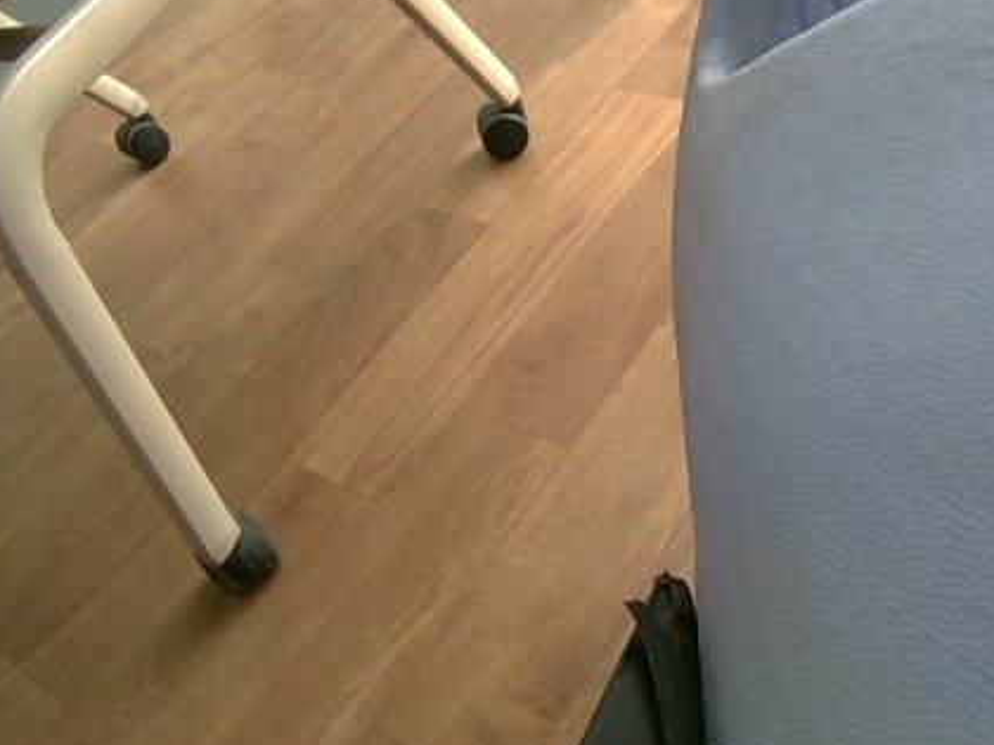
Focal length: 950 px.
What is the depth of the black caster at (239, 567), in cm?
66.9
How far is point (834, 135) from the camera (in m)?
0.072
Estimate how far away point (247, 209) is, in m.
1.030
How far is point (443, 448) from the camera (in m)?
0.744
